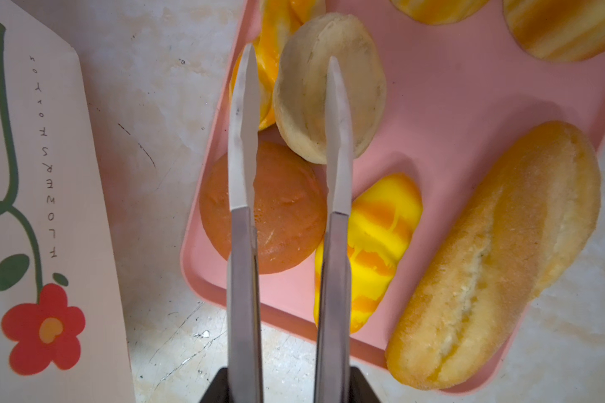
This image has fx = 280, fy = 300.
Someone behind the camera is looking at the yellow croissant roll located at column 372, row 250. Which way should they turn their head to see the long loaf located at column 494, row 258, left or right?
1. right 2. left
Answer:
1. right
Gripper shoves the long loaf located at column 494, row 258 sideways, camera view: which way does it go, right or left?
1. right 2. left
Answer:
1. right
